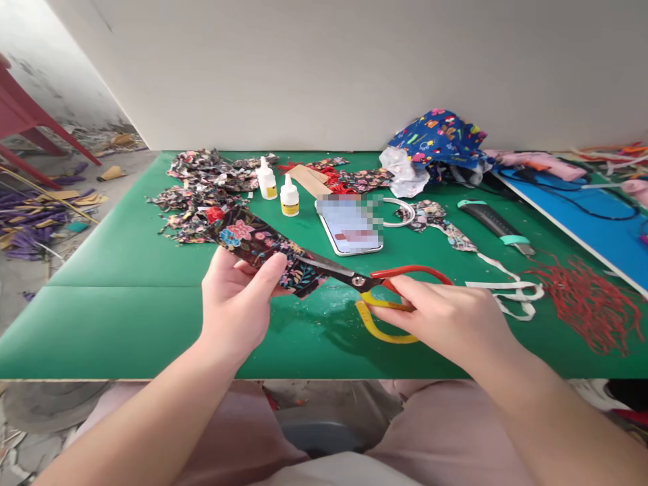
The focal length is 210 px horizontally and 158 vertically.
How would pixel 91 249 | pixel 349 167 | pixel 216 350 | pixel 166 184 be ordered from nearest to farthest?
pixel 216 350, pixel 91 249, pixel 166 184, pixel 349 167

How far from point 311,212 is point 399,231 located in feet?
0.513

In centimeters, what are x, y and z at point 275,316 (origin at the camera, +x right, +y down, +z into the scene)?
(-6.0, 11.9, 25.5)

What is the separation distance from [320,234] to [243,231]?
0.660ft

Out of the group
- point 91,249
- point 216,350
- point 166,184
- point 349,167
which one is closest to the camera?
point 216,350

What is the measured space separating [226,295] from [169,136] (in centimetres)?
54.9

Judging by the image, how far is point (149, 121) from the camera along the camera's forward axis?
426mm

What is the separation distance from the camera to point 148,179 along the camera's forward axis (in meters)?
0.399

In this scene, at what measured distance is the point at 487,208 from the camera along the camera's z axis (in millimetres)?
406

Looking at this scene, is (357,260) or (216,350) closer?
(216,350)

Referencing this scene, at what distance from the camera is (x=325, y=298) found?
0.276 m

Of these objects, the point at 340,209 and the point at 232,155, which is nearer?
the point at 340,209

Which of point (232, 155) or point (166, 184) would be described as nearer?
point (166, 184)

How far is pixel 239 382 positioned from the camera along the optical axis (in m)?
0.302

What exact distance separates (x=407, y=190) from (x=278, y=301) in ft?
1.192

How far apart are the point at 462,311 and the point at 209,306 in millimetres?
179

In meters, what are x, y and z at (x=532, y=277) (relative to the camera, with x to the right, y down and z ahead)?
(0.293, 0.065, 0.328)

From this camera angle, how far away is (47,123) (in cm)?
118.3

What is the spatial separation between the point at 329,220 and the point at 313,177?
0.502ft

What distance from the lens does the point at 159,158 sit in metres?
0.449

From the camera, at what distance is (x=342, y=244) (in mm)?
333

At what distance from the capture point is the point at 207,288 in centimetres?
14.9

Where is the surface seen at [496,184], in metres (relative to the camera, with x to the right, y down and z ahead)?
(0.366, -0.165, 0.490)
